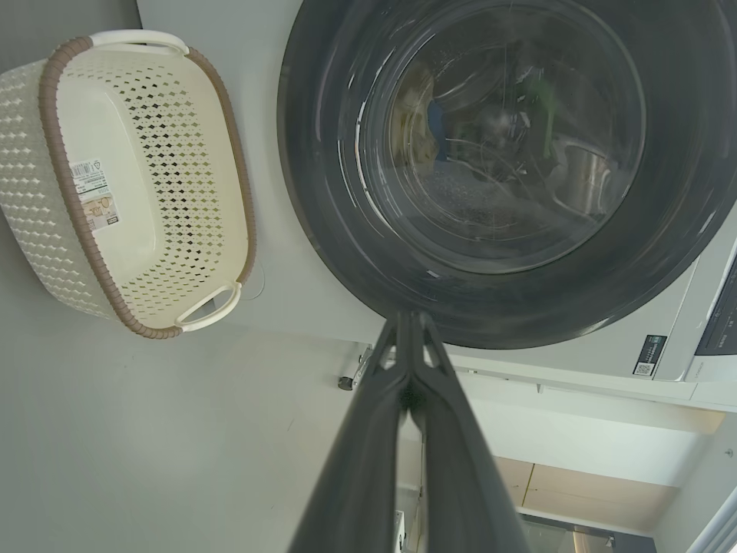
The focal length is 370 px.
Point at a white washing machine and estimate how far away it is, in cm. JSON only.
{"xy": [517, 177], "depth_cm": 45.8}
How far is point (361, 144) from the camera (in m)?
0.465
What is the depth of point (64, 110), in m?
0.392
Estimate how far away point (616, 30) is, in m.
0.357
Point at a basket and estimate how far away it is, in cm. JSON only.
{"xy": [108, 139], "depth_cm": 44.7}
